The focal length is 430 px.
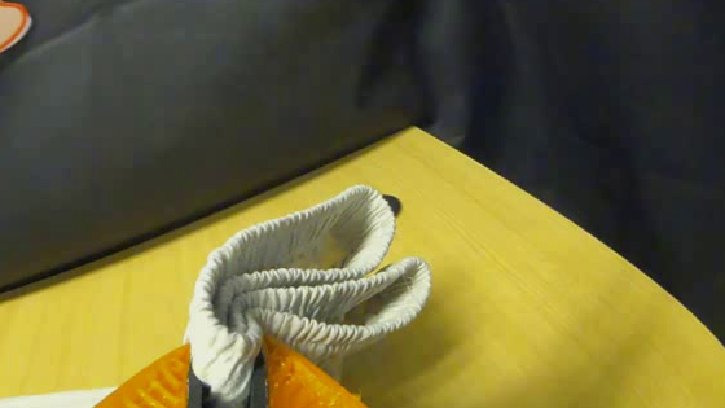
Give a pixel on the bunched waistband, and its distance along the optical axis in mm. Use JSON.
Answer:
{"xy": [302, 280], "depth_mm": 173}

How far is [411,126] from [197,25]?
1.303ft

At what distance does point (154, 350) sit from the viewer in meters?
0.366

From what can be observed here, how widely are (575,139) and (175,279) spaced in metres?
0.691

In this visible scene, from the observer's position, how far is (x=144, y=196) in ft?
1.673

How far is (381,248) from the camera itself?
226 millimetres

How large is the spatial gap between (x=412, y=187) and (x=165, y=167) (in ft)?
1.085

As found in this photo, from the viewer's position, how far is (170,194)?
53.0cm

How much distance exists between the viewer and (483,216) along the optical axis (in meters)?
0.474

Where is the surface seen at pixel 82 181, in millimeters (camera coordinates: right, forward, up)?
(-361, 449, 28)

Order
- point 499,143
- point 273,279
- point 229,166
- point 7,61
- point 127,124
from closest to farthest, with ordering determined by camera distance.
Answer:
point 273,279 → point 7,61 → point 127,124 → point 229,166 → point 499,143

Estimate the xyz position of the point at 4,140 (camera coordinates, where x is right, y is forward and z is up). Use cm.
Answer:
(-43.1, 36.1, 8.4)

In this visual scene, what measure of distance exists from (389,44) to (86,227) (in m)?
0.539

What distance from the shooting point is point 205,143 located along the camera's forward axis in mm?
511

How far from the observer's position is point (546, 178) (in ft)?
2.363

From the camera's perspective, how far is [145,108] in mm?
442

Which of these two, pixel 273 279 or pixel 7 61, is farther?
pixel 7 61

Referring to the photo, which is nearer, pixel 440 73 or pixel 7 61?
pixel 7 61
